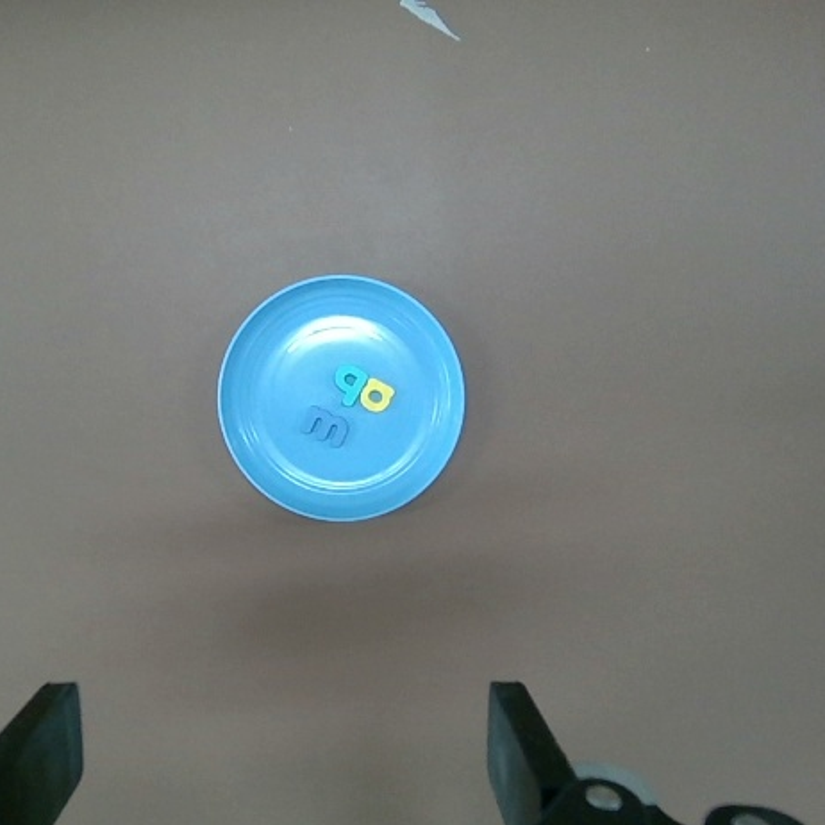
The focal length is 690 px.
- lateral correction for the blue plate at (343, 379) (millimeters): right by 20
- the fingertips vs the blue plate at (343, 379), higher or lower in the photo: lower
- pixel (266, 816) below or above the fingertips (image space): below
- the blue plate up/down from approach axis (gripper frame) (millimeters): up by 73
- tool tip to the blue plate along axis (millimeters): 411
